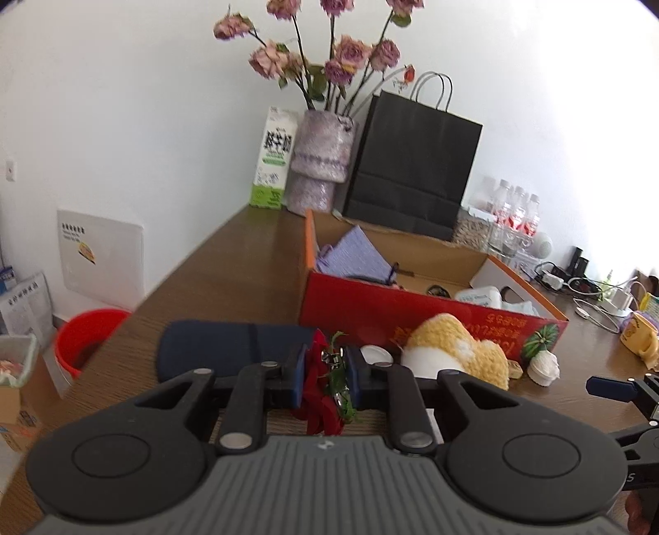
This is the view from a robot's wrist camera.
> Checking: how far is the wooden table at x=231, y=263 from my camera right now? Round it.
16 in
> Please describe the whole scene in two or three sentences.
A dark wooden table against a white wall holds an open red cardboard box with assorted items inside, a yellow and white plush toy, and a dark blue case. Behind them are a vase of pink flowers, a black paper bag and some clear plastic bottles. A red bin stands on the left, and a black gripper fills the bottom of the view.
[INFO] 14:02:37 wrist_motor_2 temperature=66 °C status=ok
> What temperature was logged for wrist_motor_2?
The logged temperature for wrist_motor_2 was 66 °C.
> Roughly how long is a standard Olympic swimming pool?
50 metres.
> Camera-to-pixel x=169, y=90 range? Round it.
26 in
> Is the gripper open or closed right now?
It is open.
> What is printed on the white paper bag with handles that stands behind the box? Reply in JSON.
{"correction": "The paper bag with handles is black, not white", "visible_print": null}
